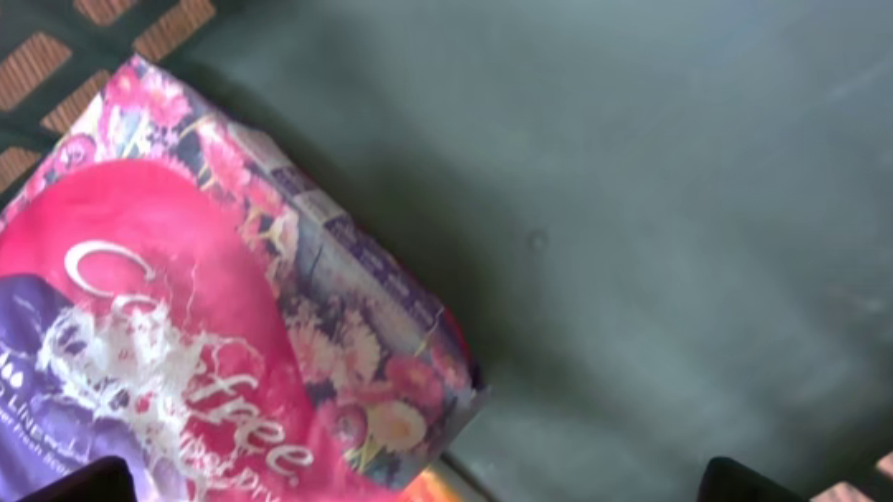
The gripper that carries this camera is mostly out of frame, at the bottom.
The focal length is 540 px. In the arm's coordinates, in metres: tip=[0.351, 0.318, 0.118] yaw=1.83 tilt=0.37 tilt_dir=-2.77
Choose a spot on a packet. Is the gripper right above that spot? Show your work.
Packet: at (175, 324)
Going straight down, the gripper lands at: (409, 418)
Offset right in the picture ≈ -0.057 m
Offset up in the picture ≈ 0.023 m
Picture right, in the arm's axes = (cos(yaw), sin(yaw)) = (cos(1.83), sin(1.83)) = (-0.256, 0.967)
Picture up, in the arm's axes = (-sin(yaw), cos(yaw)) = (-0.967, -0.256)
Move = offset right × picture right + offset up × picture up = -0.057 × (-0.256, 0.967) + 0.023 × (-0.967, -0.256) = (-0.008, -0.061) m
New position = tip + move = (0.351, 0.318) + (-0.008, -0.061) = (0.343, 0.257) m
Distance to move = √((-0.008)² + (-0.061)²) = 0.062 m
Lined up (within 0.02 m)? 0.062 ≥ 0.02, so no
